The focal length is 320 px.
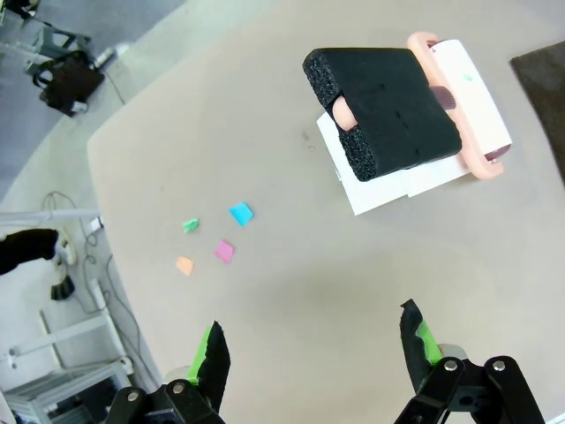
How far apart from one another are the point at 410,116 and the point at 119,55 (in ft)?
6.96

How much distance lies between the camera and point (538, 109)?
0.761ft

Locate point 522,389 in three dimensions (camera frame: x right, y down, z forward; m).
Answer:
(0.071, 0.051, 0.065)

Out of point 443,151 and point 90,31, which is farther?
point 90,31

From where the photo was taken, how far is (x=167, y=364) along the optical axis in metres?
0.39

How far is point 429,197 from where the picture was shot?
281 mm

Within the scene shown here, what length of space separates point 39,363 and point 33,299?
58.9 cm

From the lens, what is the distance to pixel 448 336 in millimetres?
278

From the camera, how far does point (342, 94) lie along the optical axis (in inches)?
6.22

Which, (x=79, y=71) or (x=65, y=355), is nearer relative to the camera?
(x=79, y=71)

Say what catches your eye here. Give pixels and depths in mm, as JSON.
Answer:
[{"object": "lint roller", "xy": [468, 95], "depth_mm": 212}]

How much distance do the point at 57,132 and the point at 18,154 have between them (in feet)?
2.24

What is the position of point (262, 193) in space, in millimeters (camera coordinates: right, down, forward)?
(-22, -25, 336)

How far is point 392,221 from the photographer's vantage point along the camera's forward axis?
0.965 ft

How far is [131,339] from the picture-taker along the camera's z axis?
5.451ft

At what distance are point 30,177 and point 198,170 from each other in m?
2.59

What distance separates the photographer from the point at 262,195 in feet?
1.10
